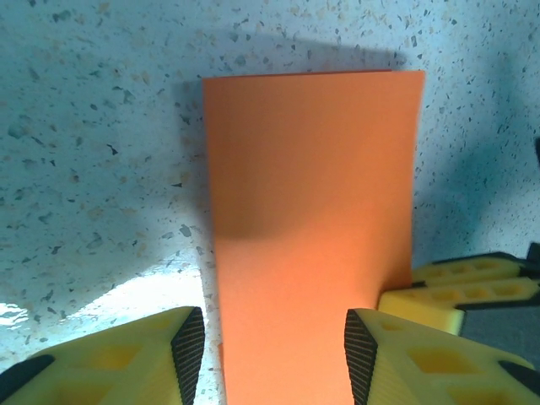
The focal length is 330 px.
[INFO] the orange sheet seen at (312,151) axial distance ahead of gripper: 48 mm
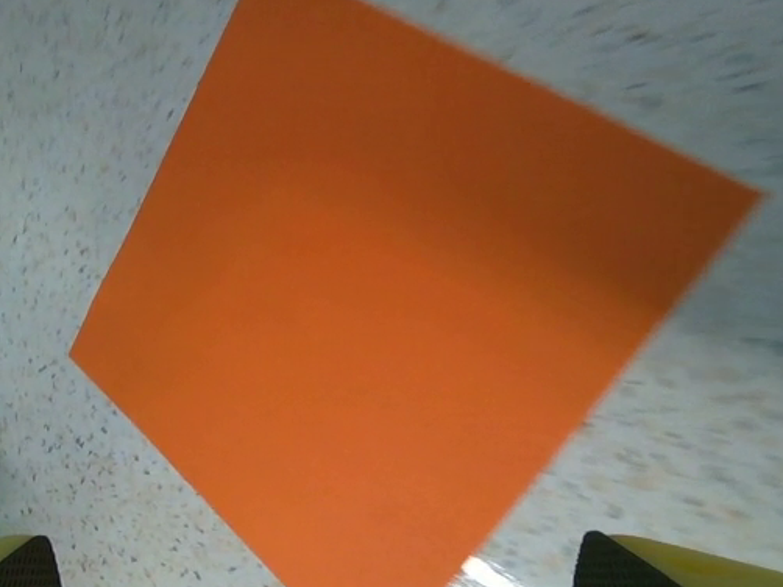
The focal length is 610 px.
[INFO] the thin bright orange paper sheet seen at (396,258) axial distance ahead of gripper: 127 mm
